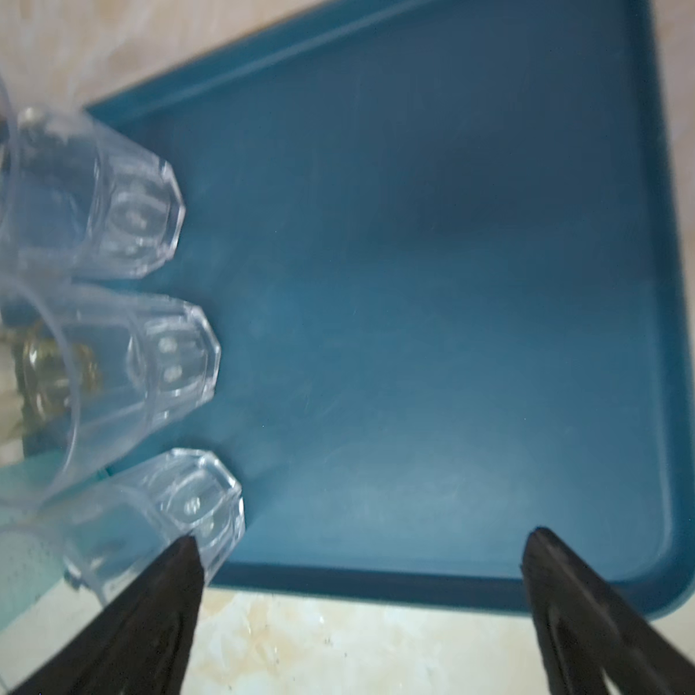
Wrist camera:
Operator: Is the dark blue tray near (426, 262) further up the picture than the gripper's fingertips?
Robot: yes
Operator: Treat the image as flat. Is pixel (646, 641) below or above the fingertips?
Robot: below
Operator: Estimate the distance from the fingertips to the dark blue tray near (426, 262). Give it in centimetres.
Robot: 12.9
